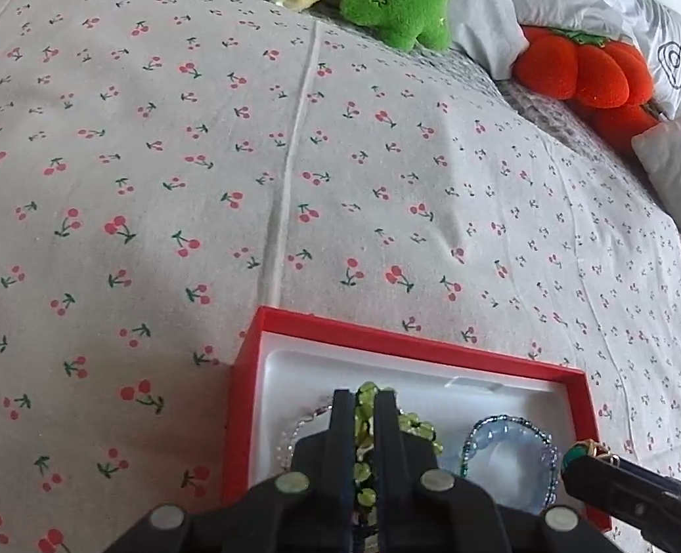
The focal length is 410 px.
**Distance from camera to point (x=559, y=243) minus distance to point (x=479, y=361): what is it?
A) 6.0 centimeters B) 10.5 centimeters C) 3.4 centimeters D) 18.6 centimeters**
D

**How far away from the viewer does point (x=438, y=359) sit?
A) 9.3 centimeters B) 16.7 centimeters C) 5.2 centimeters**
B

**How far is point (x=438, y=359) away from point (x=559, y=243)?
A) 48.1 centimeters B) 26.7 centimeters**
B

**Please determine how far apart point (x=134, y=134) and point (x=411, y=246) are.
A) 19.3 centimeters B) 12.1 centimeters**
A

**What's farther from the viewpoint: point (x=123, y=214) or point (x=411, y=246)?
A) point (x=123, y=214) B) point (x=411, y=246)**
B

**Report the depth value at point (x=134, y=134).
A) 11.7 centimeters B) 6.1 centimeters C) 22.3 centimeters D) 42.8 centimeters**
C

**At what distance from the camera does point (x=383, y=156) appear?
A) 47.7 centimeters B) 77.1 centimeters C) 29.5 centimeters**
C

